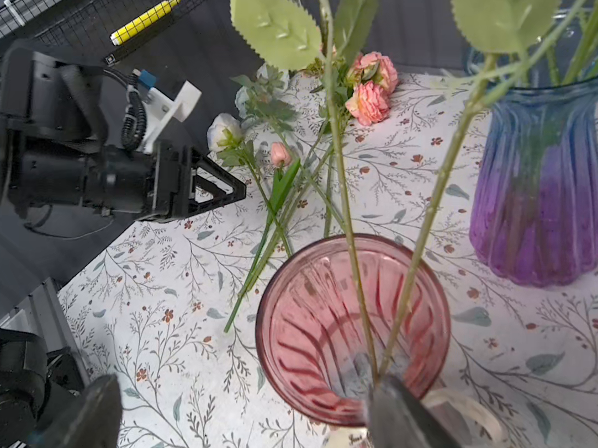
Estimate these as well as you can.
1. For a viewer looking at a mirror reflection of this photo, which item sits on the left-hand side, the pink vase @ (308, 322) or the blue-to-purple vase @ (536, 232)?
The blue-to-purple vase
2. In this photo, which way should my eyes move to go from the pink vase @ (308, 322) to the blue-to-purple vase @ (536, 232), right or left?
Right
